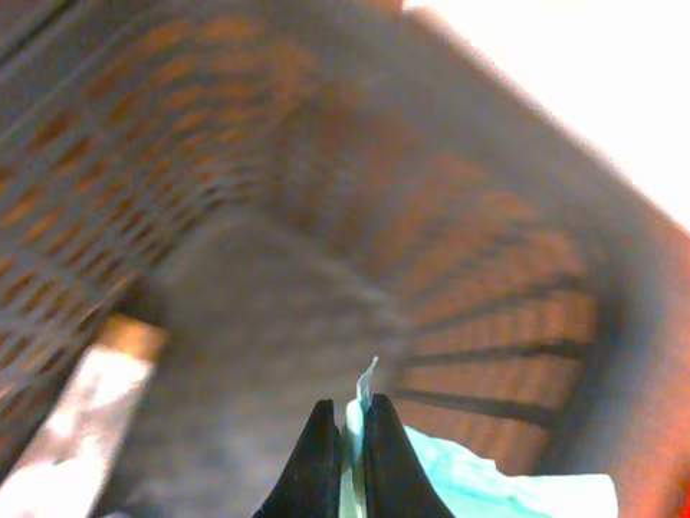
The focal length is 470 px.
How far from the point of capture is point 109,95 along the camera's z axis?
0.757ft

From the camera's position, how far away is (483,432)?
0.252 metres

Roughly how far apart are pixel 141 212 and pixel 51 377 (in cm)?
14.1

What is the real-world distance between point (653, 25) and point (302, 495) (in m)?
0.532

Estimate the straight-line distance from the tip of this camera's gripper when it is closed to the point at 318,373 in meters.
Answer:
0.316

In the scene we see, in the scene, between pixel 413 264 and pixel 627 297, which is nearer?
pixel 627 297

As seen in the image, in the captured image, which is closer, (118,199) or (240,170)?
(118,199)

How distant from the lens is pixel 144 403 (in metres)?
0.377

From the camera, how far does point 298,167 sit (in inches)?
13.32

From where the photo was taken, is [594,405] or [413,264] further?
[413,264]

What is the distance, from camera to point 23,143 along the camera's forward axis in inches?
8.07

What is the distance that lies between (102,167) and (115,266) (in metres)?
0.096

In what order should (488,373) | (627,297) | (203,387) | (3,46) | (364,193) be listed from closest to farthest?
(3,46), (627,297), (488,373), (364,193), (203,387)

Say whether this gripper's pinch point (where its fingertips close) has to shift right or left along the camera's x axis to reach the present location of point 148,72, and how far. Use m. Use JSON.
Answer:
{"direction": "left", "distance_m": 0.104}

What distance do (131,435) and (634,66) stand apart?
581 mm

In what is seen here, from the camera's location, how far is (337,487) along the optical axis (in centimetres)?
6.5

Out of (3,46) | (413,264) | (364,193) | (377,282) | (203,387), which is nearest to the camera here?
(3,46)

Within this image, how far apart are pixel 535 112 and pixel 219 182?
41.0cm

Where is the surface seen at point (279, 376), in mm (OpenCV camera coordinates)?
(-55, 99, 398)

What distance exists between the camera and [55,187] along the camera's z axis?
0.777 feet

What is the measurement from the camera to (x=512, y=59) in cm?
55.8

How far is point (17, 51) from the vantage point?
0.180 m

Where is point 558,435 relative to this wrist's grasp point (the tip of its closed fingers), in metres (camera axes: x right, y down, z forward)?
(0.092, 0.044, 0.106)

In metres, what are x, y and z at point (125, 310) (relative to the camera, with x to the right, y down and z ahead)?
(-0.177, 0.041, 0.381)

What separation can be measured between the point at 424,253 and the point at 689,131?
0.358m

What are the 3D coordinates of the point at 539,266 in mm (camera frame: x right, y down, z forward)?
(107, 4, 254)

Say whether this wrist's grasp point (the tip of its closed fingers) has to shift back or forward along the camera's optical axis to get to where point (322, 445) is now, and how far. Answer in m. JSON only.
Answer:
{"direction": "back", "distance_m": 0.020}
